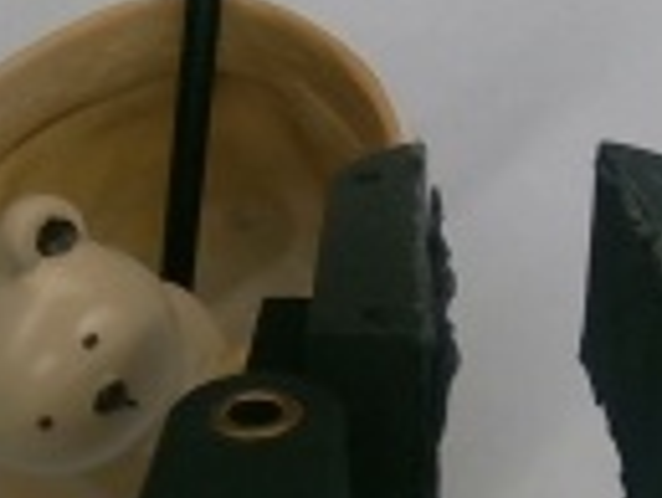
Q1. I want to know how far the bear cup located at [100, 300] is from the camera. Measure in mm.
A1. 132 mm

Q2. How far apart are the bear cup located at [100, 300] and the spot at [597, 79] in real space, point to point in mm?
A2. 171 mm

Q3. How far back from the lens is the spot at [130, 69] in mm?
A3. 192 mm

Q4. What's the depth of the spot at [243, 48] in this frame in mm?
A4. 189 mm

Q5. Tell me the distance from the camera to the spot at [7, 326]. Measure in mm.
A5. 130 mm

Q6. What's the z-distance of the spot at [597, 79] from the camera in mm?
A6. 268 mm

